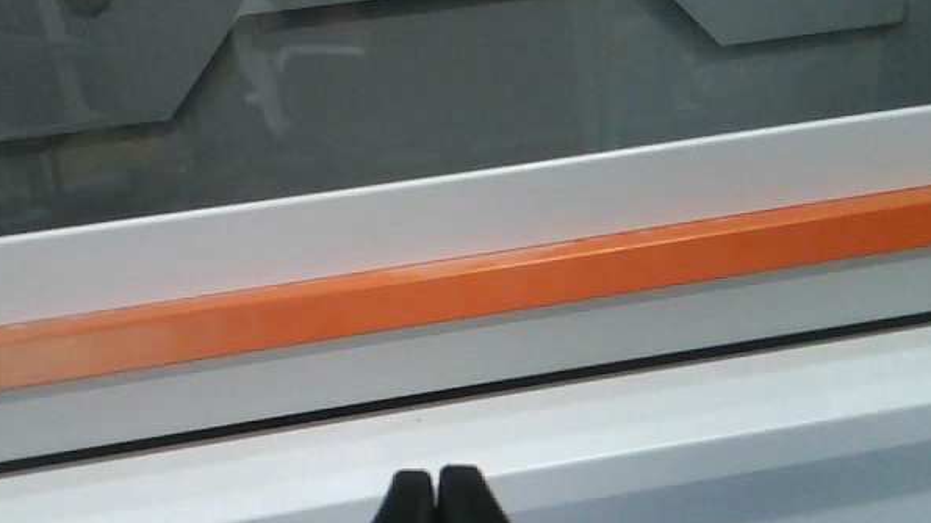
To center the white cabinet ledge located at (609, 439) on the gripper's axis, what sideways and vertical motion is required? Go 3.0 inches right and 3.5 inches down.
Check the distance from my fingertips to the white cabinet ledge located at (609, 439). Looks like 8.4 inches.
